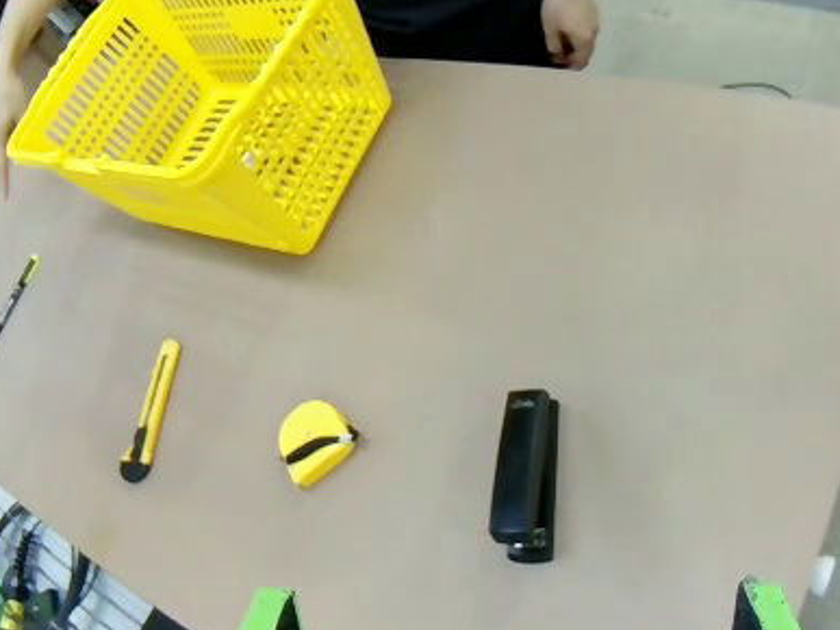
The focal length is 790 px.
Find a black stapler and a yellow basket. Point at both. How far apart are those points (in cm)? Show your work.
Black stapler: at (526, 461), depth ≈ 52.9 cm
Yellow basket: at (155, 116), depth ≈ 81.7 cm
Offset in the image plane ≈ 54.8 cm
Depth offset = 81.7 − 52.9 = 28.8 cm
Distance = √(offset in the image plane² + depth offset²) = √(54.8² + 28.8²) = 61.9 cm
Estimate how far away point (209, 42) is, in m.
0.796
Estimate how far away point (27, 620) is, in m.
0.834
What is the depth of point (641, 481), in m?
0.541
